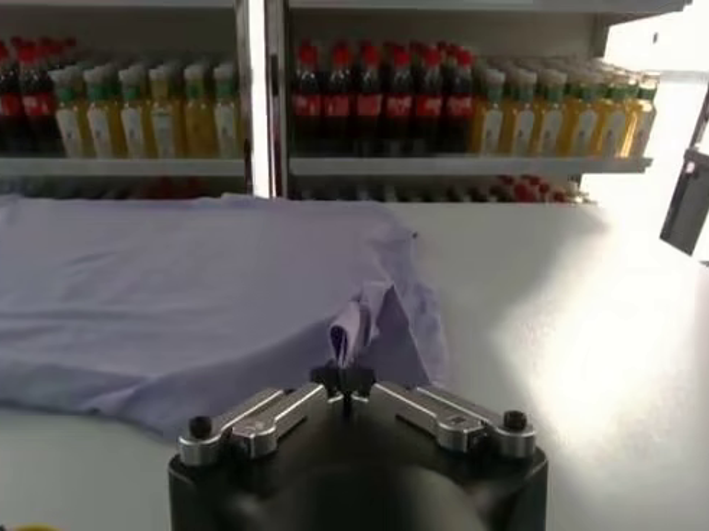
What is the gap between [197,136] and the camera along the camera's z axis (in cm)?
111.2

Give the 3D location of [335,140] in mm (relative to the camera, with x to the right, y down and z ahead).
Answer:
(-47, -297, 1144)

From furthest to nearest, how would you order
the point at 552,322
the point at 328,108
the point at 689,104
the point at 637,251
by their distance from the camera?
the point at 689,104, the point at 328,108, the point at 637,251, the point at 552,322

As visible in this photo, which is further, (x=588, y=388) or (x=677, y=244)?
(x=677, y=244)

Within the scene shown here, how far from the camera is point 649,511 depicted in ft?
0.811

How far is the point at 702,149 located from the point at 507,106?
410 mm

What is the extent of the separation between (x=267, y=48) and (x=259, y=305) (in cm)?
71.9

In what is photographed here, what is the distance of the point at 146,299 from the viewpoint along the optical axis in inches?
16.01

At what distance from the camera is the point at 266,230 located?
0.550 meters

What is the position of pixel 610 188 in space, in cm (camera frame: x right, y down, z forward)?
(73.9, -22.3, 142.4)

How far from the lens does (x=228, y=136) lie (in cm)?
110.3

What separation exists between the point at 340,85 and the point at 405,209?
1.913 ft

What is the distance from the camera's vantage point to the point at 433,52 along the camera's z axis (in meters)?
1.103

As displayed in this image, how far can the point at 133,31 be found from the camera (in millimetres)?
1297

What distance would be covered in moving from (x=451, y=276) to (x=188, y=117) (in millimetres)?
867

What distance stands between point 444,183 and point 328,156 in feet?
1.445

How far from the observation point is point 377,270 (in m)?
0.465

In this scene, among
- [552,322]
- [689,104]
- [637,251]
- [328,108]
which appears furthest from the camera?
[689,104]

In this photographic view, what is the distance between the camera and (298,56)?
3.512ft

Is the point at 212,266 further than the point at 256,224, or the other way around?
the point at 256,224

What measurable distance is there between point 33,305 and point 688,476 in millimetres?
478

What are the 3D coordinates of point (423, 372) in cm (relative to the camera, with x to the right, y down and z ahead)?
(4.6, 7.3, 32.7)

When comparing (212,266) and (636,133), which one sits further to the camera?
(636,133)
